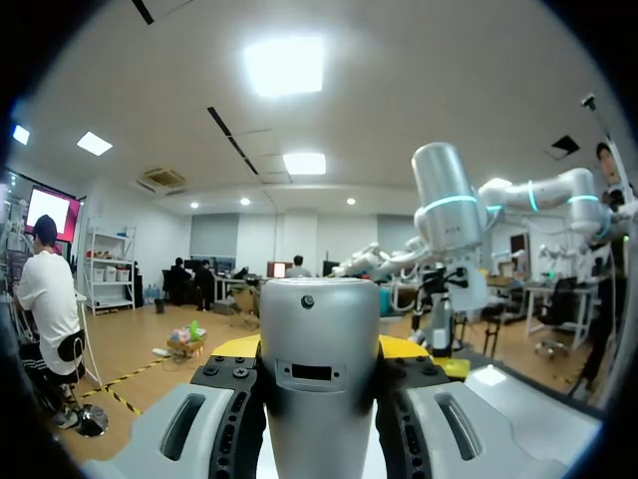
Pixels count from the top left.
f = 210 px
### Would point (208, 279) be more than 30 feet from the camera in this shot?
no

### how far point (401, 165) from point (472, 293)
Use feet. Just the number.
10.5

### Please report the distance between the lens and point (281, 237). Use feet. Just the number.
16.3

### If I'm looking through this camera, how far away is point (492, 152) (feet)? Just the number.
6.7

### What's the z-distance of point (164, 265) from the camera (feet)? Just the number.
13.8

